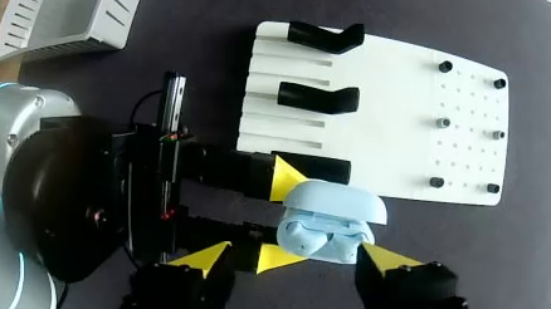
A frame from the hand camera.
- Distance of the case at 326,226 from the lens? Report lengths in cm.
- 12 cm
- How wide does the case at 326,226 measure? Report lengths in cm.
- 5 cm
